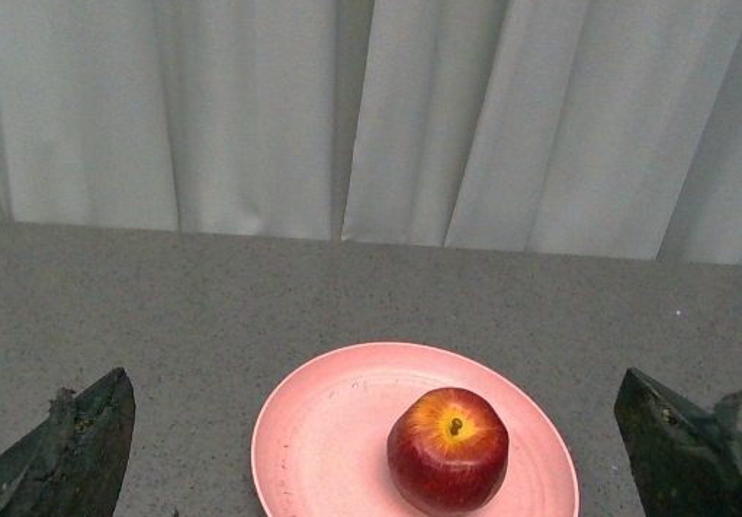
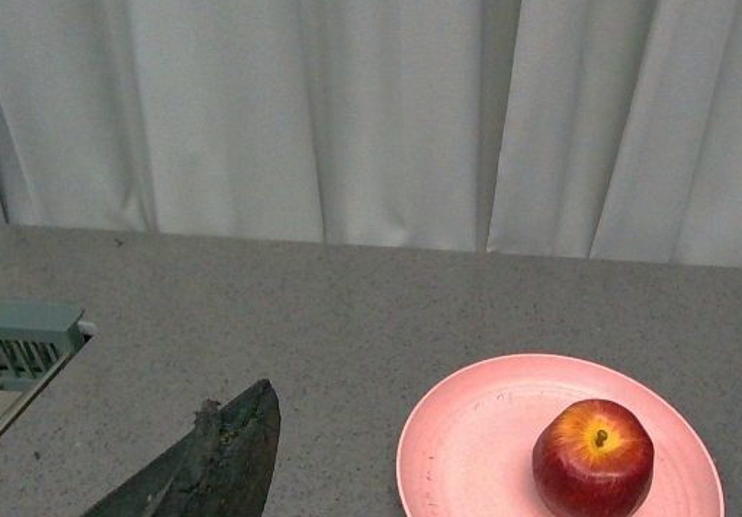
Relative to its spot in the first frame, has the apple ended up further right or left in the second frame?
right
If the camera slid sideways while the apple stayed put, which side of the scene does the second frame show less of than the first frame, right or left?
right
